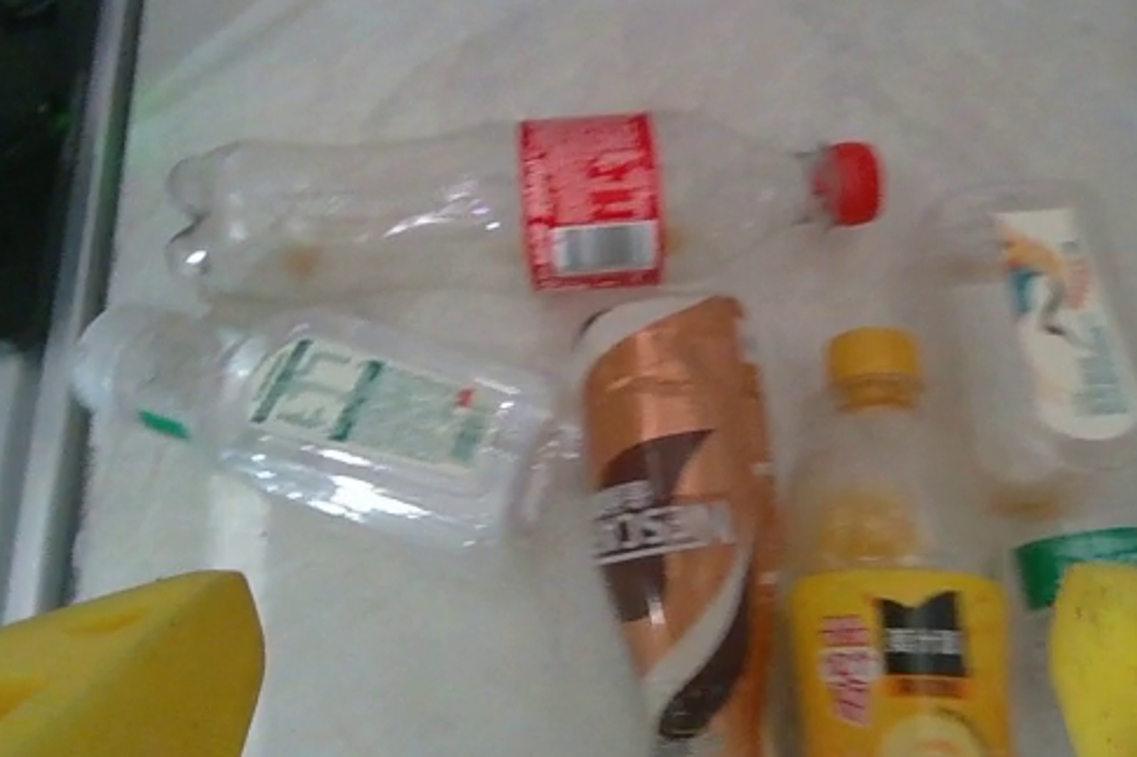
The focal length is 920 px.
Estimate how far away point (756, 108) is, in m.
0.388
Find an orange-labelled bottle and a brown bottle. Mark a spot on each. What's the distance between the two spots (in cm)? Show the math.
Orange-labelled bottle: pixel (899, 645), depth: about 23.7 cm
Brown bottle: pixel (688, 551), depth: about 25.2 cm
Gap across the image: about 5.8 cm
Depth gap = 25.2 - 23.7 = 1.5 cm
Distance = sqrt(gap across the image^2 + depth gap^2) = sqrt(5.8^2 + 1.5^2) = 6.0 cm
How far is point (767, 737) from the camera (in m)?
0.252
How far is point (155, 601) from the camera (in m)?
0.082
